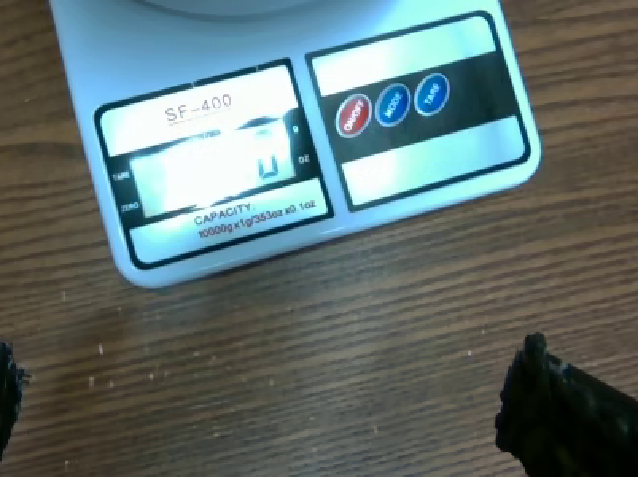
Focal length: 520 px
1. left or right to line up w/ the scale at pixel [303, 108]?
Confirmed: right.
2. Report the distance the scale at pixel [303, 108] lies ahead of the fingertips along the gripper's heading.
The scale at pixel [303, 108] is 9.9 centimeters ahead.
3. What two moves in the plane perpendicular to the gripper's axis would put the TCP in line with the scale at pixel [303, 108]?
Move 1.1 centimeters to the right and 2.0 centimeters up.
